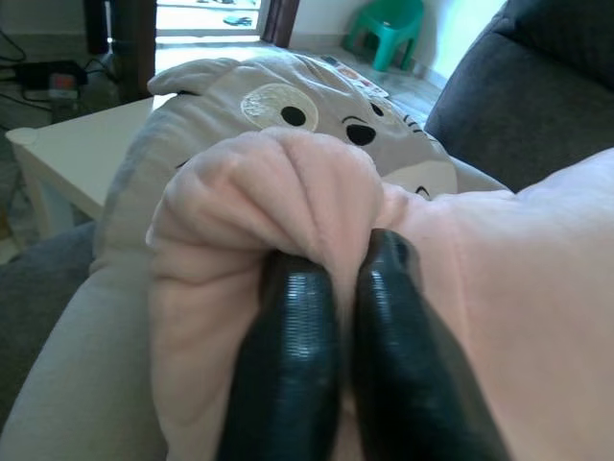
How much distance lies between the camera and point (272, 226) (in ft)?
0.27

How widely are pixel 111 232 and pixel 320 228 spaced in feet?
0.64

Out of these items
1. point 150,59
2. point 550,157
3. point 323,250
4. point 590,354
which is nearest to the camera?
point 323,250

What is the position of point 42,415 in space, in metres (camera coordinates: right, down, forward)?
(-0.117, 0.083, 0.168)

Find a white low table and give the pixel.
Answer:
[67, 153]

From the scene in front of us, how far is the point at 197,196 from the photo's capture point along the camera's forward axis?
8.5cm

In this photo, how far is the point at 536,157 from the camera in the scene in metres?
0.49

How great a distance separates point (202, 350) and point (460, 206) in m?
0.10

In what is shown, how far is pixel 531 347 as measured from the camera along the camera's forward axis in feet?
0.34

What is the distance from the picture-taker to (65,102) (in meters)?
1.17

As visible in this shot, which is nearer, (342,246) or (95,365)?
(342,246)

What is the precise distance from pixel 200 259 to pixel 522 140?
0.52 meters

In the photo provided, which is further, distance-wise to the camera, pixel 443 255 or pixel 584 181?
pixel 584 181

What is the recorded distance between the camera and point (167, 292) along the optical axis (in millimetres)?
99

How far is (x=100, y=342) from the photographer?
0.19 meters

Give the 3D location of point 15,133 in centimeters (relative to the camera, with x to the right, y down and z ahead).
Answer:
(-51.8, -16.1, 67.7)

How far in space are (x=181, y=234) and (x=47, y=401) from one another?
0.14 metres

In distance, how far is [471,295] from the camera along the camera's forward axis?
106 mm
